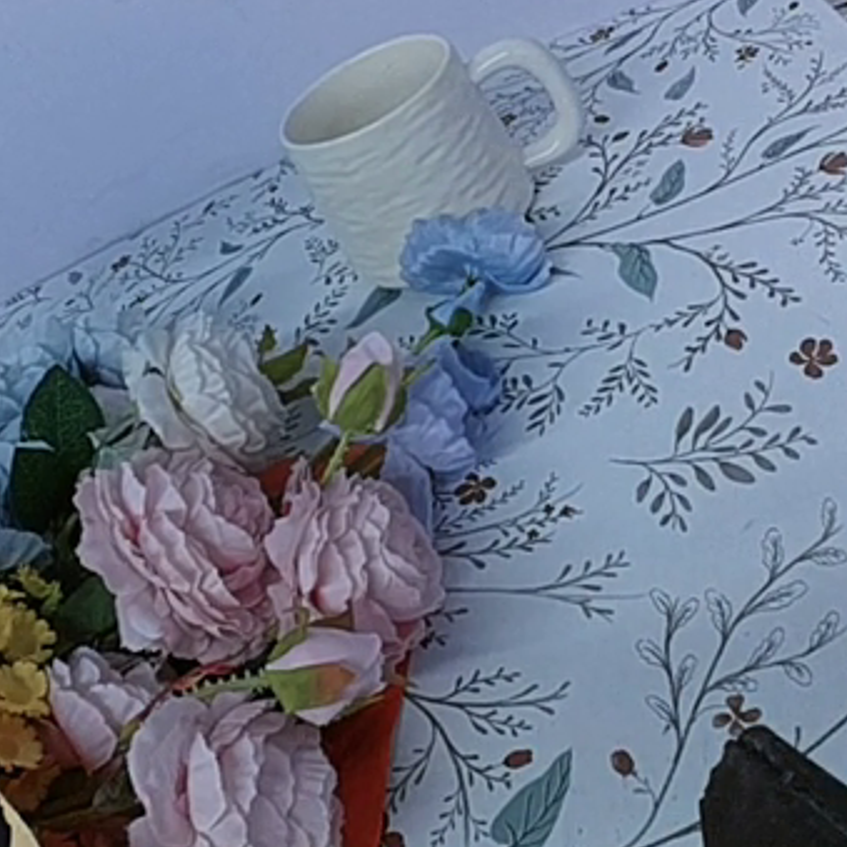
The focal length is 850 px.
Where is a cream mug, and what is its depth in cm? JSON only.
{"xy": [398, 141], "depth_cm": 34.3}
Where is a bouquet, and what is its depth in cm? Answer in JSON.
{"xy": [153, 590], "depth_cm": 24.6}
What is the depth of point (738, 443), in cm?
25.2
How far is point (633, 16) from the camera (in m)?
0.472
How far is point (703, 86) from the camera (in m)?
0.388
